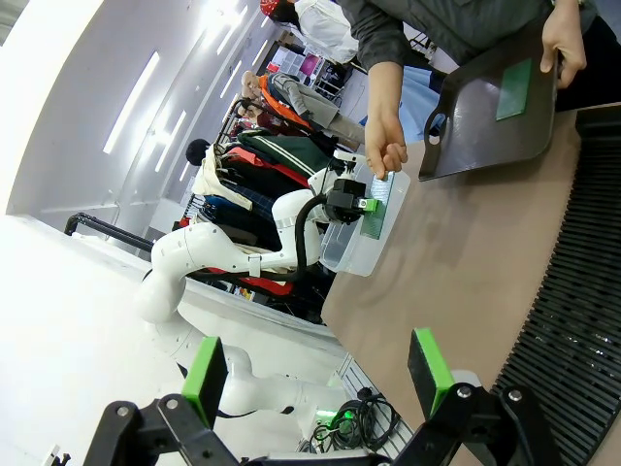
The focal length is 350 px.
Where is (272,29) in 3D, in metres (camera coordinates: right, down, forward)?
(-0.722, -3.893, 5.683)

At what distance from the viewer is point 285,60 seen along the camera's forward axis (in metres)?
5.428

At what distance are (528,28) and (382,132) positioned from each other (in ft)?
1.222

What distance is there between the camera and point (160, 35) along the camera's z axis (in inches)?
114.90

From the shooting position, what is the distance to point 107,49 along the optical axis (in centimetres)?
227.7

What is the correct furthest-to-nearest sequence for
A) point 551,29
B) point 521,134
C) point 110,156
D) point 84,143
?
point 110,156
point 84,143
point 521,134
point 551,29

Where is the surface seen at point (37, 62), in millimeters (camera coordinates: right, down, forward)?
(-1875, -1214, 1644)

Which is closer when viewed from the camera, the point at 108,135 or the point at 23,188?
the point at 23,188

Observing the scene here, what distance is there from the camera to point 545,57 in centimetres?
42.2

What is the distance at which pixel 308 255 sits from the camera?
2.741ft

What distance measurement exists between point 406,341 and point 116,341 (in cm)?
150.2

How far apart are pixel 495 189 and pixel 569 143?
0.172 metres

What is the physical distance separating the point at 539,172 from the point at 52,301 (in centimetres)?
200.8

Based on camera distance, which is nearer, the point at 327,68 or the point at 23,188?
the point at 23,188

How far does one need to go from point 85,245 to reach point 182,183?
3.731m

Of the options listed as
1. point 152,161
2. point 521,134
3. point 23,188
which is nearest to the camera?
point 521,134

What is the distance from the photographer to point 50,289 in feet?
4.797

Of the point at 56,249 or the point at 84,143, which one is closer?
the point at 56,249

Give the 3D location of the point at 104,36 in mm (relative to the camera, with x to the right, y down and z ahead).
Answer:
(-1674, -1646, 2150)

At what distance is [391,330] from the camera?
0.714m

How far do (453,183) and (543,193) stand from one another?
261mm

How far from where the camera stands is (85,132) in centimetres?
257.3

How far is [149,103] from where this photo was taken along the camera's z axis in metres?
3.452
